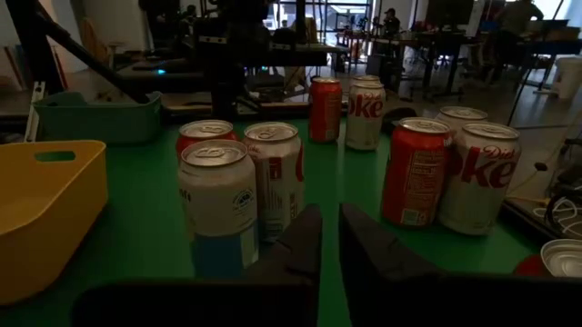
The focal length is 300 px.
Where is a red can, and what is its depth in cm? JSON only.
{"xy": [421, 136], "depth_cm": 31.2}
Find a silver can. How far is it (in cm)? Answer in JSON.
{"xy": [366, 94], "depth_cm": 52.2}
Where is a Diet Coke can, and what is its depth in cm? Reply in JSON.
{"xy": [487, 150], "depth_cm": 30.3}
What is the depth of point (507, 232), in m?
0.356
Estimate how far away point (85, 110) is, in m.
0.543
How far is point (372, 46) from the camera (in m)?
4.077
